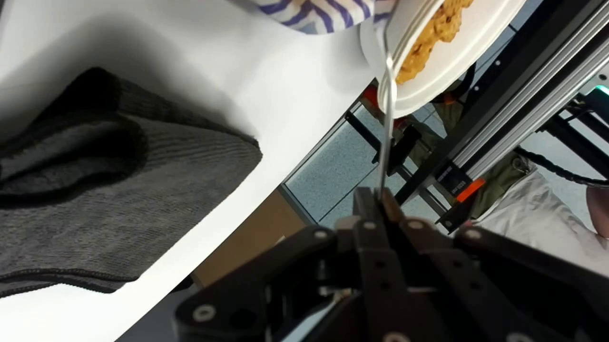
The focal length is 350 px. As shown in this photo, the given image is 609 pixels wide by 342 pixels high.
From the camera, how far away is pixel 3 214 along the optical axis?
0.513 feet

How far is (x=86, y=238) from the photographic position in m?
0.216

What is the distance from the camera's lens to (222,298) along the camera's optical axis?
9.0 centimetres

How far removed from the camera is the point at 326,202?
7.367 feet

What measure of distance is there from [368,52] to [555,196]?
4.757ft

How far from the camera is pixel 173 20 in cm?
15.7

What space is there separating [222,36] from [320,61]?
93 millimetres

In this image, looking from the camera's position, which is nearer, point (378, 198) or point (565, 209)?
point (378, 198)

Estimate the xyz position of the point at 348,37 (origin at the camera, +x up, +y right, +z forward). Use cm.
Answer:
(9.8, 3.0, 25.5)

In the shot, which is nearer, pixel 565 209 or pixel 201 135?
pixel 201 135

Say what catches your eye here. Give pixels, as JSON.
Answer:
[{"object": "grey metal spoon", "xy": [388, 118]}]

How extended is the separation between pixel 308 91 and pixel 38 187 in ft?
0.609

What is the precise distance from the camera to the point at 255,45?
201mm

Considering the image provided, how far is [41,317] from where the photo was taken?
27.1 cm

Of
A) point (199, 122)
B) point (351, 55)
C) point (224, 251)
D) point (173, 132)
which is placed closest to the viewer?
point (173, 132)

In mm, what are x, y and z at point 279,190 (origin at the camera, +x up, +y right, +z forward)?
(-122, -191, 2348)

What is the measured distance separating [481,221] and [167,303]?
2121 mm

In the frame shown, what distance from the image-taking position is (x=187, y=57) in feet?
0.580
